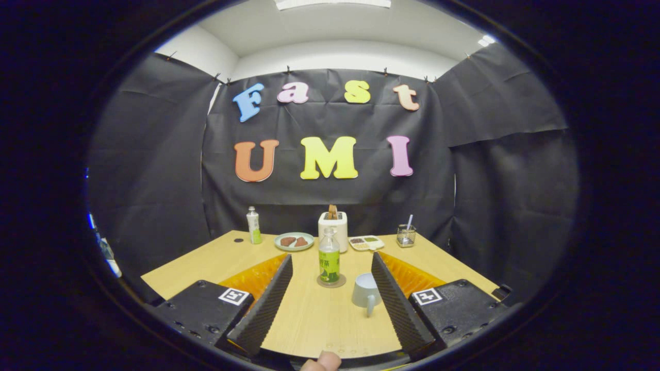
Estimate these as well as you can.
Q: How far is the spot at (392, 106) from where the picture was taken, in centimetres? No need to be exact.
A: Approx. 103 cm
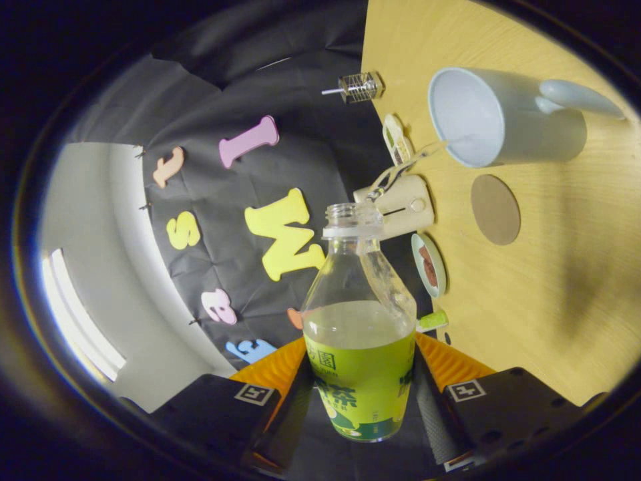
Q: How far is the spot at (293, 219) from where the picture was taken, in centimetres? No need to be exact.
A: Approx. 82 cm
